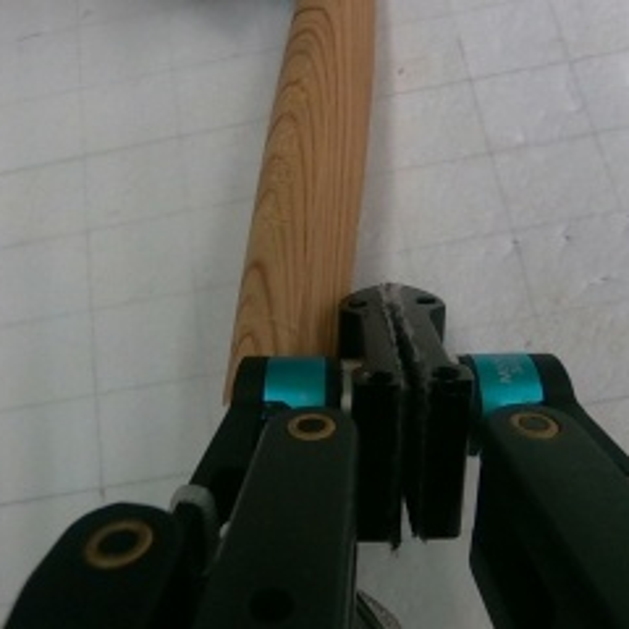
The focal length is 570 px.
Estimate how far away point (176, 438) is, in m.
0.12
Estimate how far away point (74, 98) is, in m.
0.14
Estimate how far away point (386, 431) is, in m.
0.08
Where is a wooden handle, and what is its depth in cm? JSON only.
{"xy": [297, 266], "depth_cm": 9.7}
